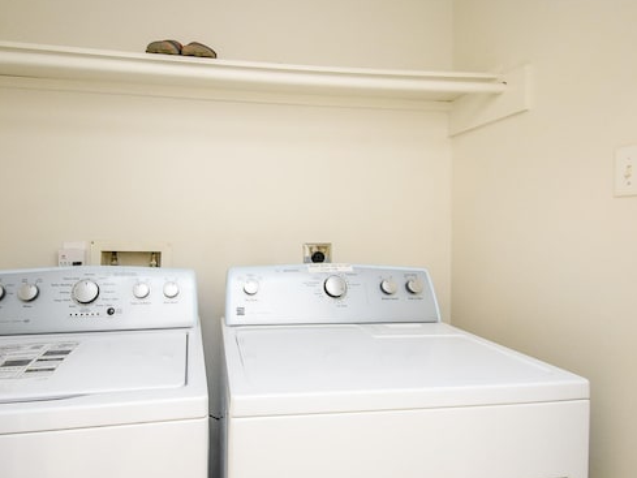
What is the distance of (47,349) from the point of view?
84 cm

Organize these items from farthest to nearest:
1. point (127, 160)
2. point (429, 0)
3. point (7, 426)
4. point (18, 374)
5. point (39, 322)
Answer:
point (429, 0)
point (127, 160)
point (39, 322)
point (18, 374)
point (7, 426)

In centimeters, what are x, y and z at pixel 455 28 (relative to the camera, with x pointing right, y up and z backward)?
(54, 84, -167)

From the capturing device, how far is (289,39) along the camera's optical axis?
154cm

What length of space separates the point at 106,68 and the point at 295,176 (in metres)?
0.70

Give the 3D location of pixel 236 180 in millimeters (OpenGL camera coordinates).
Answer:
(-307, 216, -1478)

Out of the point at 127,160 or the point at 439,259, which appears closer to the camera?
the point at 127,160

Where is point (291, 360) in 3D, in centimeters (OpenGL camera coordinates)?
(-6, -25, -84)

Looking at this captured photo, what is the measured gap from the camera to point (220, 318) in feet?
4.73

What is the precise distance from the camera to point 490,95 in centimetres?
141

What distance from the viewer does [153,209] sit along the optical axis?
55.4 inches

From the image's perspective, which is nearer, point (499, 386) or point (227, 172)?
point (499, 386)

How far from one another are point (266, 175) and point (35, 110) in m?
0.81

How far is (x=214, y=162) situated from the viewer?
1458 millimetres

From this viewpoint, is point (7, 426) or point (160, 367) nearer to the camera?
point (7, 426)

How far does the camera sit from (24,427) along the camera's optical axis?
1.81 feet

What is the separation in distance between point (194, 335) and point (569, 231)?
1.01 meters

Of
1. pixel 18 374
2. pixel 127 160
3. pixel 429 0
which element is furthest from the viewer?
pixel 429 0

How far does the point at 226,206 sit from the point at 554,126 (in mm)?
1045

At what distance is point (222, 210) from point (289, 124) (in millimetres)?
412

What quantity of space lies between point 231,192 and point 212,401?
77 centimetres

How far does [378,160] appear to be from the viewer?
1.62 meters

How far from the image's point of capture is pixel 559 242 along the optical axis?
1147 millimetres
